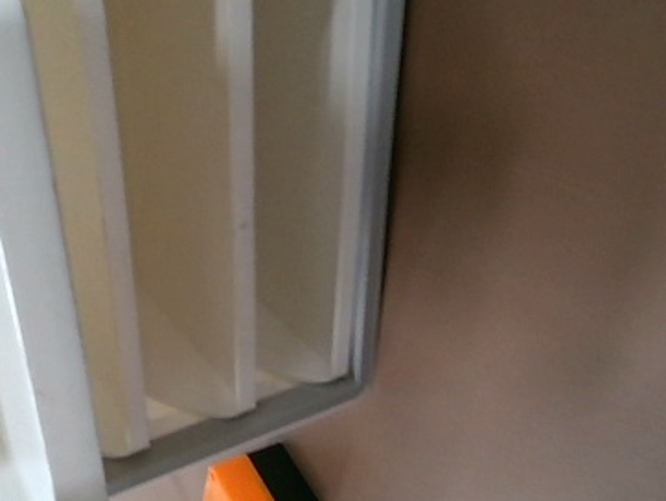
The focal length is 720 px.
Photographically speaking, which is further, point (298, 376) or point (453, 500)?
point (298, 376)

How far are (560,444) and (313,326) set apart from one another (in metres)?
0.163

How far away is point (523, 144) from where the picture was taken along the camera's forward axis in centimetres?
31.9

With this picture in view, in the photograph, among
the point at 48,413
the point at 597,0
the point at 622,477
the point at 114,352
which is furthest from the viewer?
the point at 114,352

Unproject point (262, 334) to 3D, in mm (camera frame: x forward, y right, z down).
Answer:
(437, -44, 52)

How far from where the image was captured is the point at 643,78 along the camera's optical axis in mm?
270

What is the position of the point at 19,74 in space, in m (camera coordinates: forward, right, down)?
(0.125, -0.057, -0.032)

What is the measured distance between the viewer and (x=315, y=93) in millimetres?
387

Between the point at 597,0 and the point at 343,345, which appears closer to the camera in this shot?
the point at 597,0

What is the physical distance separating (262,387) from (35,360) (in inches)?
11.21

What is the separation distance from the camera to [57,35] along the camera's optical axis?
0.922ft

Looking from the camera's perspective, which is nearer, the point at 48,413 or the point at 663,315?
the point at 48,413

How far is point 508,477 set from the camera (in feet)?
1.200

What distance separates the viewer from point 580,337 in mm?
314

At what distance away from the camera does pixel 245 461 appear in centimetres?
55.4

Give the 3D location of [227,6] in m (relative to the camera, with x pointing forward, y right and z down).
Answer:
(0.312, -0.047, -0.106)

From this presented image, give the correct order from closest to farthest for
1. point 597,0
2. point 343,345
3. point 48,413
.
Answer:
point 48,413
point 597,0
point 343,345

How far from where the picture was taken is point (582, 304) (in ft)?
1.016

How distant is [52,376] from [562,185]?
0.748 feet

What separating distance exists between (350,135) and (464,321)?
0.370 ft

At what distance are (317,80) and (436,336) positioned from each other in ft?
0.496

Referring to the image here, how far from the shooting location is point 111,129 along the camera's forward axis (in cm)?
29.4

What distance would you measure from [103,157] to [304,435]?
31.1cm
